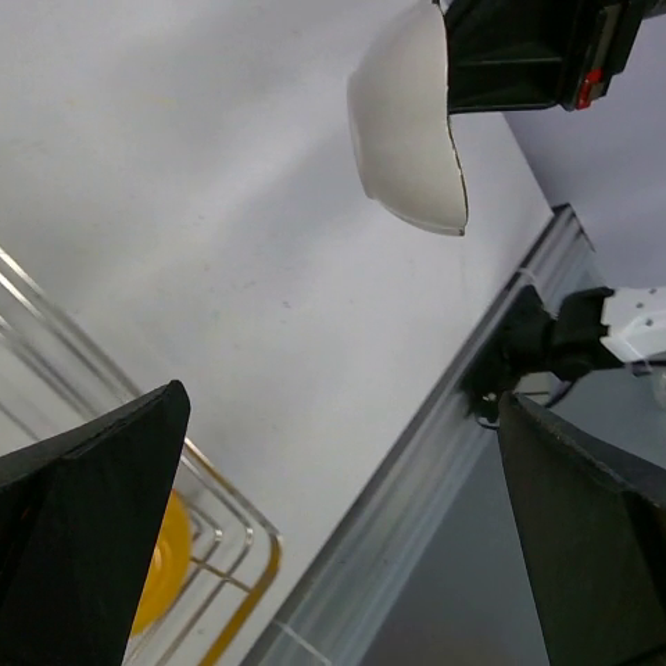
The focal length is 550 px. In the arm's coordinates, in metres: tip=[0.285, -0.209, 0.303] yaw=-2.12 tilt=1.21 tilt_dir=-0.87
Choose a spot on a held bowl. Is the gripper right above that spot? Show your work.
Held bowl: pixel (407, 125)
Spot straight below the gripper: (84, 427)
Offset right in the image: about 0.031 m
Offset up in the image: about 0.101 m
Image right, in the arm's axes = (cos(yaw), sin(yaw)) = (cos(-2.12), sin(-2.12)) = (-0.522, -0.853)
Image up, in the arm's axes = (-sin(yaw), cos(yaw)) = (0.853, -0.522)
Move = offset right * image right + offset up * image up = 0.031 * (-0.522, -0.853) + 0.101 * (0.853, -0.522) = (0.070, -0.079) m
Goal = tip + move = (0.285, -0.209) + (0.070, -0.079) = (0.355, -0.288) m
Distance to move = sqrt(0.070^2 + (-0.079)^2) = 0.106 m
Lined up (within 0.02 m)? 0.106 >= 0.02, so no
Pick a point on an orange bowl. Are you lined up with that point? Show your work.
Orange bowl: pixel (164, 569)
Spot straight below the gripper: (84, 427)
Offset right in the image: about 0.033 m
Offset up in the image: about -0.081 m
Image right, in the arm's axes = (cos(yaw), sin(yaw)) = (cos(-2.12), sin(-2.12)) = (-0.522, -0.853)
Image up, in the arm's axes = (-sin(yaw), cos(yaw)) = (0.853, -0.522)
Move = offset right * image right + offset up * image up = 0.033 * (-0.522, -0.853) + (-0.081) * (0.853, -0.522) = (-0.086, 0.014) m
Goal = tip + move = (0.285, -0.209) + (-0.086, 0.014) = (0.199, -0.195) m
Distance to move = sqrt((-0.086)^2 + 0.014^2) = 0.087 m
Lined up (within 0.02 m)? 0.087 >= 0.02, so no
